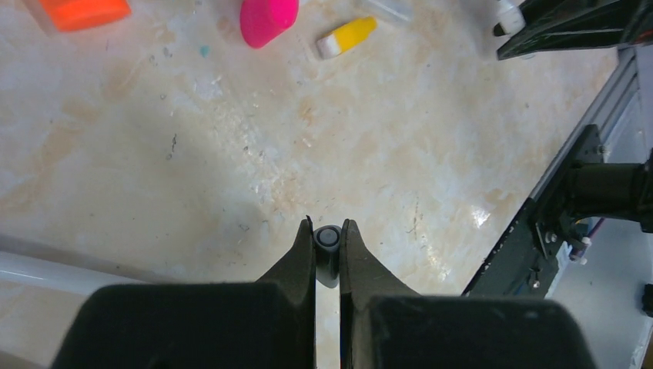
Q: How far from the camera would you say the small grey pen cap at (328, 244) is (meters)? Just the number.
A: 0.112
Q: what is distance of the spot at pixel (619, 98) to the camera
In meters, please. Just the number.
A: 0.500
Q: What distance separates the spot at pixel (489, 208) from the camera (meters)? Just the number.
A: 0.307
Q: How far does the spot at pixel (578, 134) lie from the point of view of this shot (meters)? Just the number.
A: 0.418
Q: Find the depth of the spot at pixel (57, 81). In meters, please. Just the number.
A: 0.124
